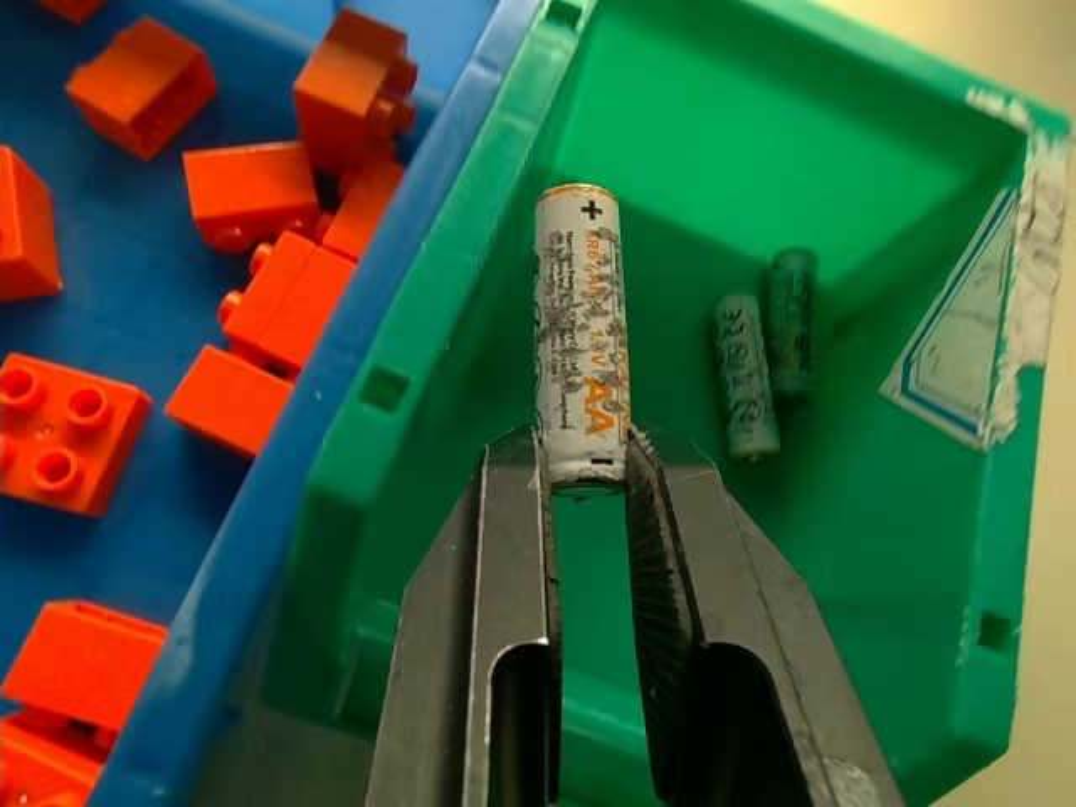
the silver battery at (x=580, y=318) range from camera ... 10.5 cm.
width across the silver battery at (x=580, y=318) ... 1.4 cm.
